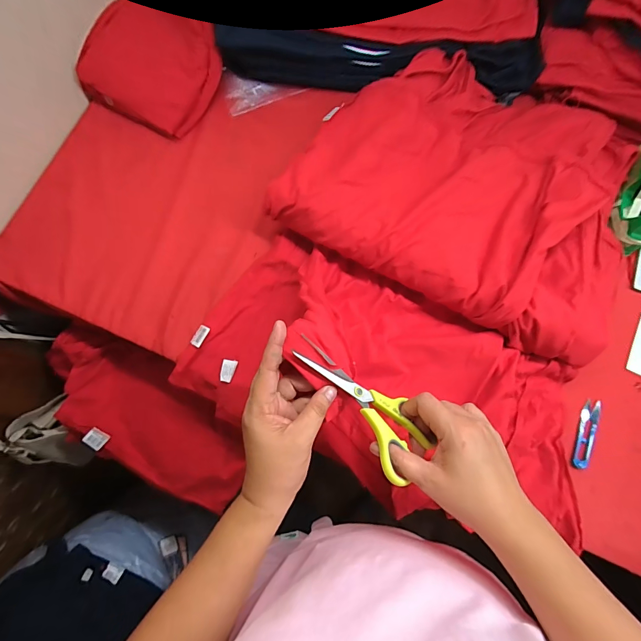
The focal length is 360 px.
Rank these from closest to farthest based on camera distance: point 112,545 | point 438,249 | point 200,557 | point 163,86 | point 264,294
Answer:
point 200,557 → point 438,249 → point 264,294 → point 163,86 → point 112,545

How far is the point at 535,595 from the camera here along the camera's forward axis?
290mm

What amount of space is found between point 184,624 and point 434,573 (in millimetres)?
217

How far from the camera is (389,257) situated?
1.653 ft

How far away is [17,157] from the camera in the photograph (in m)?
0.574

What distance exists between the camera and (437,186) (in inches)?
20.65

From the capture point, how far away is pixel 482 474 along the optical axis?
1.046ft

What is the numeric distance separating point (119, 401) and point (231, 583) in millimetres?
443

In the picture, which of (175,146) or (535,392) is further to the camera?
(175,146)

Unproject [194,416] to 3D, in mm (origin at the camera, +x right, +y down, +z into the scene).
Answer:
(-238, 183, 676)

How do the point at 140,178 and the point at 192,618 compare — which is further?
the point at 140,178

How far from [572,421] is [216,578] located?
528 mm

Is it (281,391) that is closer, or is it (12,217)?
(281,391)

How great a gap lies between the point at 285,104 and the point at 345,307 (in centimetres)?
40.7

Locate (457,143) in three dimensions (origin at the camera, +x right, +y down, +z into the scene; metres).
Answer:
(0.216, -0.278, 0.560)

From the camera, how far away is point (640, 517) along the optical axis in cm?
51.4

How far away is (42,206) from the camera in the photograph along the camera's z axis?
609 mm

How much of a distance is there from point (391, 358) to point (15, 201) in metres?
0.669

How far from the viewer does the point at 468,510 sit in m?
0.317

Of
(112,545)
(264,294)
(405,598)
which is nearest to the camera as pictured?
(405,598)

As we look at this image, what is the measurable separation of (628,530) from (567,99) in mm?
683

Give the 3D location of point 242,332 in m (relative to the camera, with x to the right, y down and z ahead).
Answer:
(-0.122, 0.018, 0.556)

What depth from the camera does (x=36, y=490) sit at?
81.2cm
